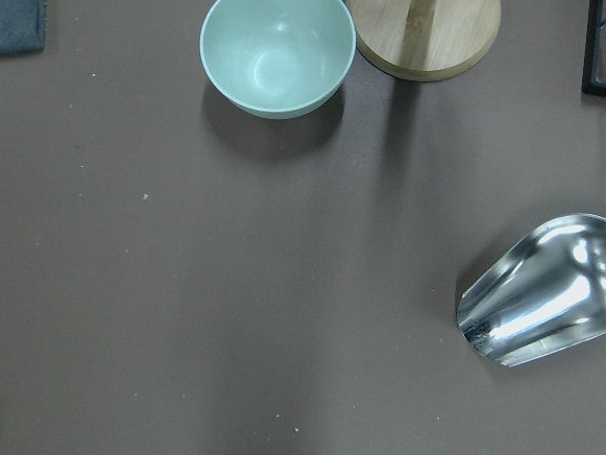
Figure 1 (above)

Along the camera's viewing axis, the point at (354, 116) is 45.9 centimeters out.
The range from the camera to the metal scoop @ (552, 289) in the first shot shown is 39.3 centimeters.
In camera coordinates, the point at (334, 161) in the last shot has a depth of 45.1 centimeters.
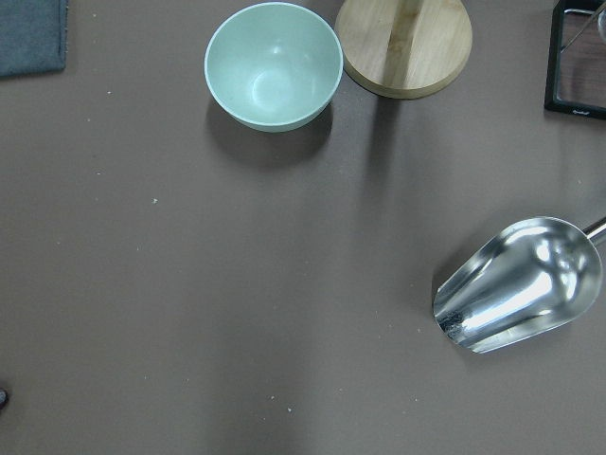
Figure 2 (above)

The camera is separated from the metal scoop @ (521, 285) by 40.4 centimeters.
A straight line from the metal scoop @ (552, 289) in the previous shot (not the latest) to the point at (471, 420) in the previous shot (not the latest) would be 12.7 centimeters long.
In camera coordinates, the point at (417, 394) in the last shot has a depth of 40.9 centimeters.
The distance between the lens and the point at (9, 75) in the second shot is 48.8 centimeters.
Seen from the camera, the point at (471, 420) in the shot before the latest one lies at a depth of 39.8 centimeters.
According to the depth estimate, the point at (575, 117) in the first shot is 44.8 centimeters from the camera.
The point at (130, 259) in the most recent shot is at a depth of 44.4 centimeters.
